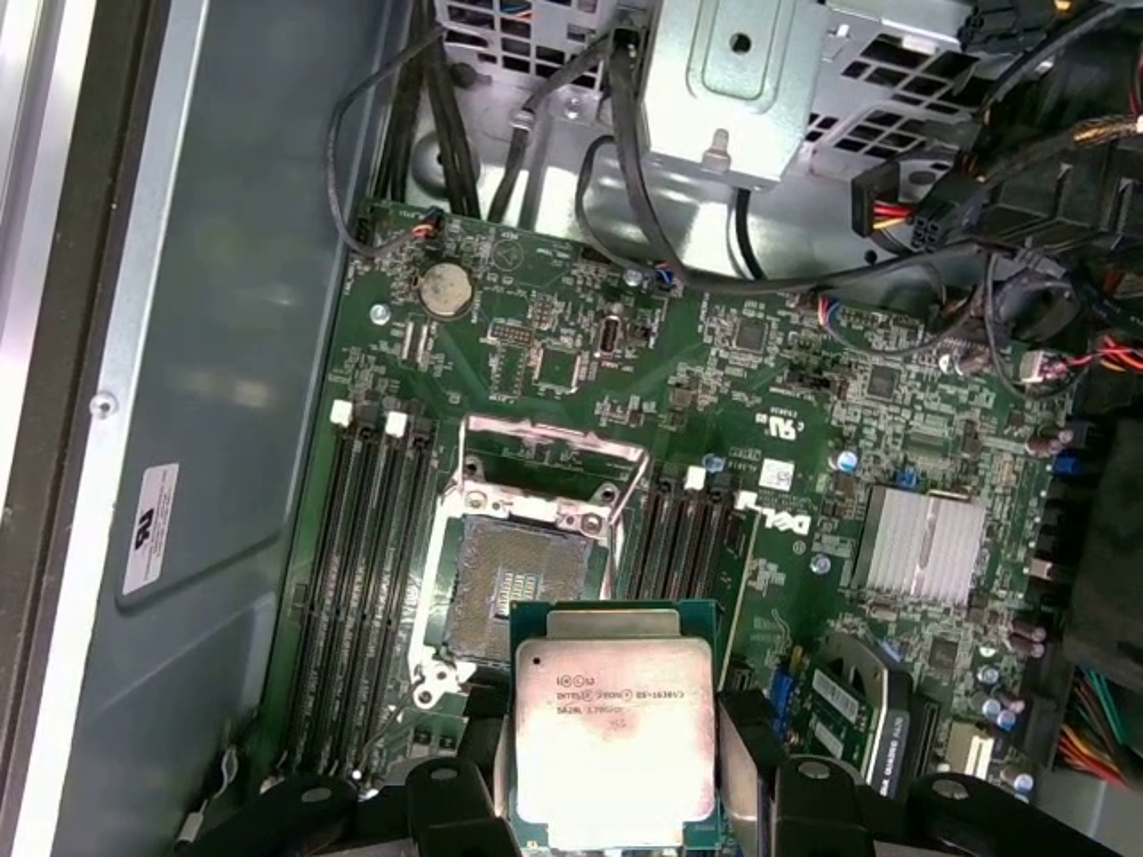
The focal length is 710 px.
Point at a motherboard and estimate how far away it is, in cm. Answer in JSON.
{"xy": [549, 427], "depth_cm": 28.1}
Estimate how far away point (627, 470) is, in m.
0.285
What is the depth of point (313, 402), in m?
0.271
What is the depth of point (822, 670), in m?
0.259
